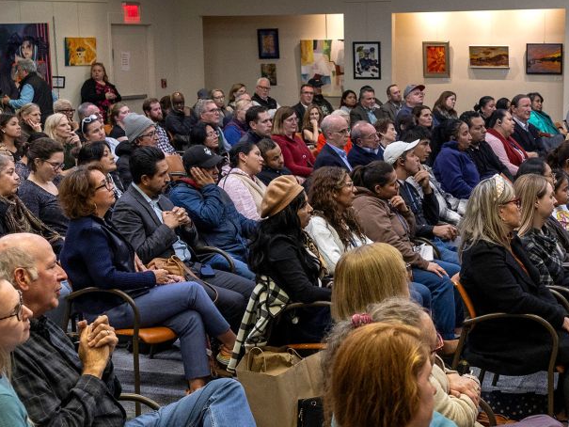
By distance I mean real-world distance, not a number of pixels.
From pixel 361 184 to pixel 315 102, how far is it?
8.93 m

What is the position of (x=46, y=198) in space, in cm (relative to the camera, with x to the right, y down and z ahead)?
(-148, -9, 672)

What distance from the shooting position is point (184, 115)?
1323 cm

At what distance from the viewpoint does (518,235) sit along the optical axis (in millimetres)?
5359

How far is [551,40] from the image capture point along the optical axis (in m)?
15.8

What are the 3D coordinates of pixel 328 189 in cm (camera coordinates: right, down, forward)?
(23, -13, 551)

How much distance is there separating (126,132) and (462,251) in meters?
4.28

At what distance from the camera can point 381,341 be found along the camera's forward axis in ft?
8.09

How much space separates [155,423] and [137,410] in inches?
67.3

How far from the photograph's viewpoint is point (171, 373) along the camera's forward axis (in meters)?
5.97

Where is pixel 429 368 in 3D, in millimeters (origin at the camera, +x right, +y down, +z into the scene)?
(347, 371, 2501)

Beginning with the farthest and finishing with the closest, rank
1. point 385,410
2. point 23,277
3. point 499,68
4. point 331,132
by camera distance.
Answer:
point 499,68
point 331,132
point 23,277
point 385,410

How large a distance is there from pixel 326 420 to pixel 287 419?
1.62 metres

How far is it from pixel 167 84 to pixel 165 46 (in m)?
0.61

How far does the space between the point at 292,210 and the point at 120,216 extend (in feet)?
4.33

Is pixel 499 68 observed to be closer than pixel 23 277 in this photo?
No

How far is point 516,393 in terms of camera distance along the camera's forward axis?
17.0 feet

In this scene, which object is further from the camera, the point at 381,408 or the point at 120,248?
the point at 120,248

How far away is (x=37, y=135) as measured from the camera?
8.68 m

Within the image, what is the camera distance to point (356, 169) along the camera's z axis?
6.53 m

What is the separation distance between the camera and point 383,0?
53.5 ft

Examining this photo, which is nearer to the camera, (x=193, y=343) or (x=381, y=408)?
(x=381, y=408)

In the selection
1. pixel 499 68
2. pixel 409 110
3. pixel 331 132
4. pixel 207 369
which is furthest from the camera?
pixel 499 68
